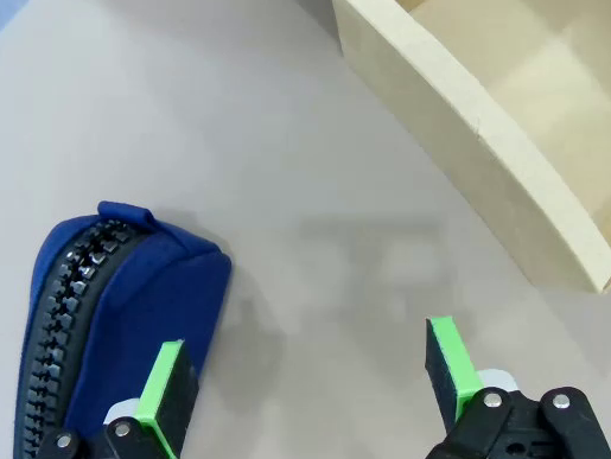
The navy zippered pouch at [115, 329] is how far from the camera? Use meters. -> It's roughly 0.184 m from the lens.
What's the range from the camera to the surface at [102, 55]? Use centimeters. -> Maybe 28.6 cm.
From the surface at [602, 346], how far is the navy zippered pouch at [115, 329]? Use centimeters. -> Approximately 28.0 cm.
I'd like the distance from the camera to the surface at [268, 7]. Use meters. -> The depth is 0.268 m.
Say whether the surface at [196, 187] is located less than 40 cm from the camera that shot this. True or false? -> true
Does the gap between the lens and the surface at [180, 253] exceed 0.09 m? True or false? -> true
